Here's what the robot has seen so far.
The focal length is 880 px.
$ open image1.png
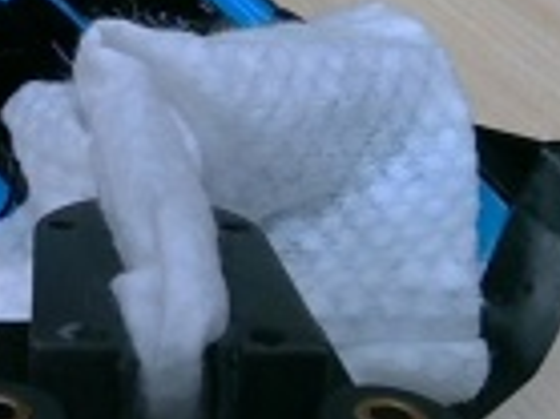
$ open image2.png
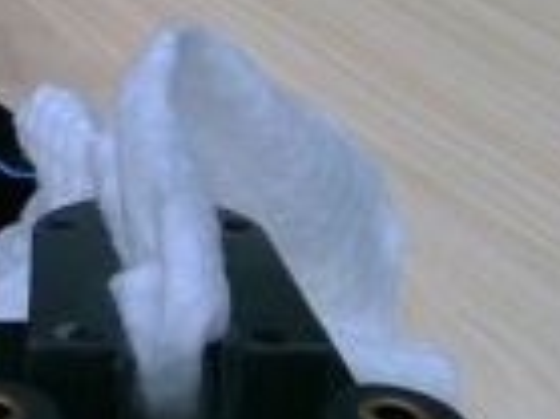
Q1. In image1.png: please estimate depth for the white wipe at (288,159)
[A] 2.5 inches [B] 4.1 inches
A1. B

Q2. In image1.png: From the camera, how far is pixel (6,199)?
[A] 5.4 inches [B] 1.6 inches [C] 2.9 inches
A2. A

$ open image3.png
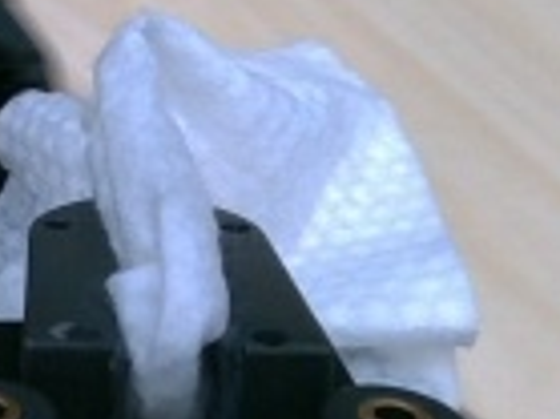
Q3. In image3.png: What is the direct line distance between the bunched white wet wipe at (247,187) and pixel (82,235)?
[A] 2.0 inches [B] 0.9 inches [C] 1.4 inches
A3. B

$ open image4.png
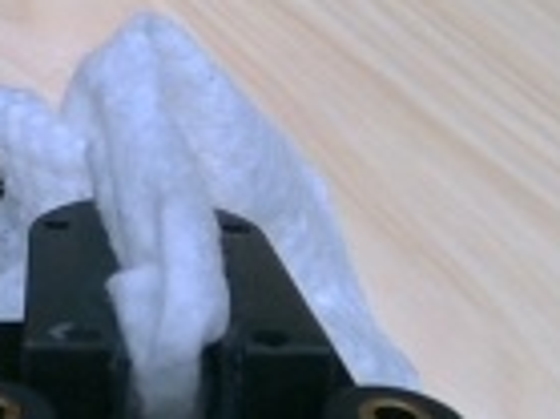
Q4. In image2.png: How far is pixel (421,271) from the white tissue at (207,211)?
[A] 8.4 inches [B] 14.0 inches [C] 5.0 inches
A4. C

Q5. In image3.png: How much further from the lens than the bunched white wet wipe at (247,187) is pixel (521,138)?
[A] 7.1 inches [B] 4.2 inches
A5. B

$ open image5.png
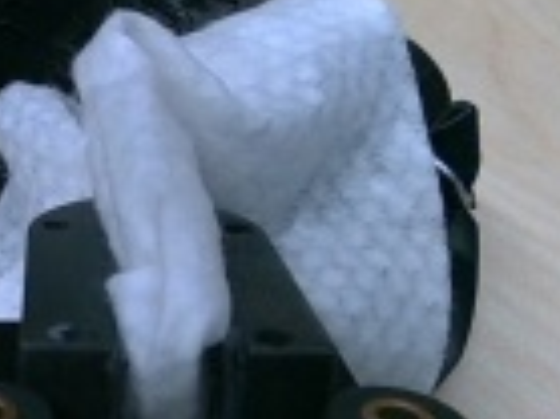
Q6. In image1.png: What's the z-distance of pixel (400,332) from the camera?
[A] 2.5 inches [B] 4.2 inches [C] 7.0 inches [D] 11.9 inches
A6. B

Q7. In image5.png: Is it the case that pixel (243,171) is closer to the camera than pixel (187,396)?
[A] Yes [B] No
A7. B

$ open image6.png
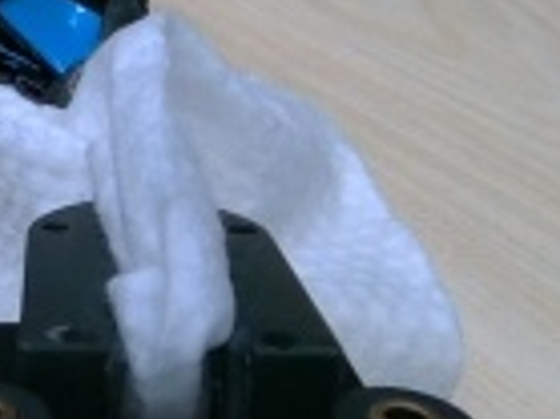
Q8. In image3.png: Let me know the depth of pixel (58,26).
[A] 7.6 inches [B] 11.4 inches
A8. A

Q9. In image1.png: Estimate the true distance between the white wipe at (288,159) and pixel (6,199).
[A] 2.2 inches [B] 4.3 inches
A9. A

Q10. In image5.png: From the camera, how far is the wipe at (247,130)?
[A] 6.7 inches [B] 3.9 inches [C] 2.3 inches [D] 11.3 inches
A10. B

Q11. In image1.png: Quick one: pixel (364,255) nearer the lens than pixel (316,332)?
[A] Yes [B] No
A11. B

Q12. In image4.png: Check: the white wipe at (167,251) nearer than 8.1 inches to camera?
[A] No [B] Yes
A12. B

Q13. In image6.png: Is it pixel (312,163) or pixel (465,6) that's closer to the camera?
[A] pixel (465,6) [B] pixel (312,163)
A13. B

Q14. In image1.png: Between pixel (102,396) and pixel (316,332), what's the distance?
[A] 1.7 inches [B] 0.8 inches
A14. B

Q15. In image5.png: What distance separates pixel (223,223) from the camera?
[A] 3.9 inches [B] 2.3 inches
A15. A

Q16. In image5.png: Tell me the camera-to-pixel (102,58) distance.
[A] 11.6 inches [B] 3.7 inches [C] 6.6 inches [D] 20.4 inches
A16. B

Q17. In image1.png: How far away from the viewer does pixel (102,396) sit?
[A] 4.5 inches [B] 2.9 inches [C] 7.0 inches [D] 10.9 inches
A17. B

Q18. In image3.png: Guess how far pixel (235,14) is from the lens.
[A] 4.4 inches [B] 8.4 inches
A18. B

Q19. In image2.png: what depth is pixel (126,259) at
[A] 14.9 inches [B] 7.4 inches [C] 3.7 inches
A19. C

